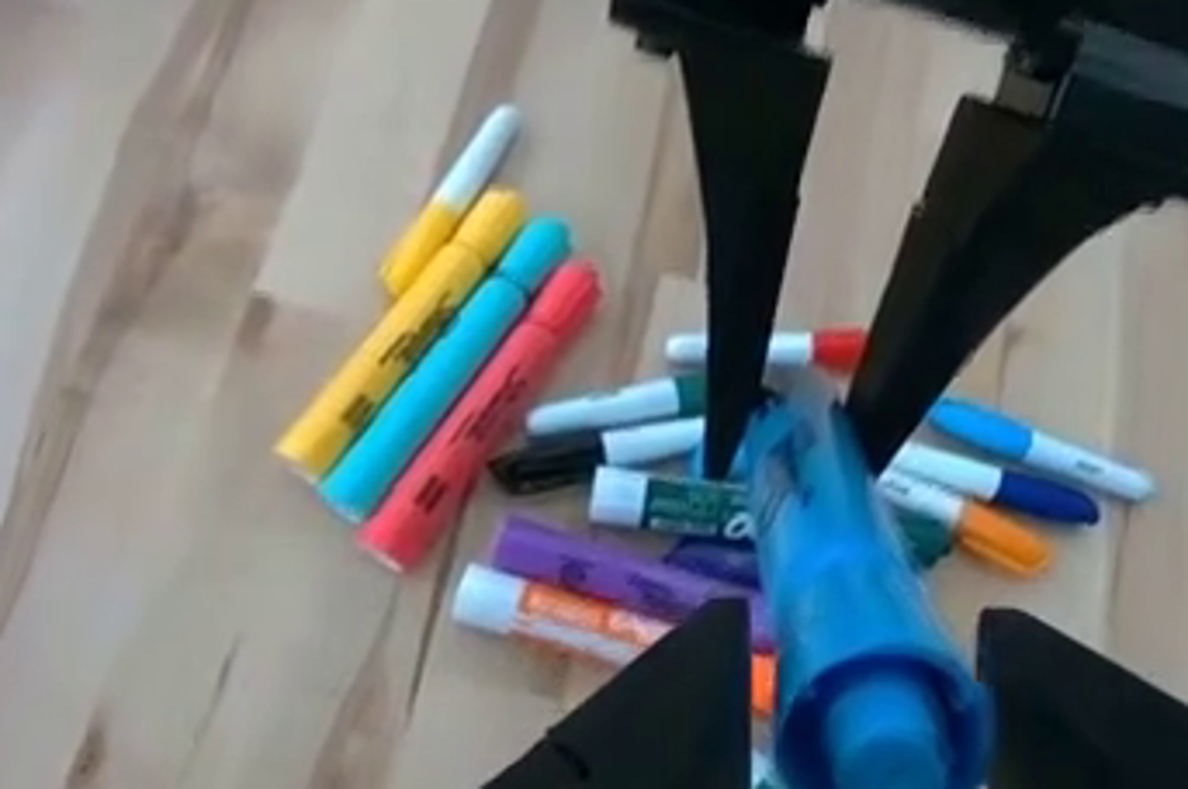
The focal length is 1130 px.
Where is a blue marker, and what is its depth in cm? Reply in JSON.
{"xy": [417, 406], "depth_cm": 35.4}
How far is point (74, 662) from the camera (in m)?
0.325
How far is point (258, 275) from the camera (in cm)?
37.6
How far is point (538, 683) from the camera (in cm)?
34.8
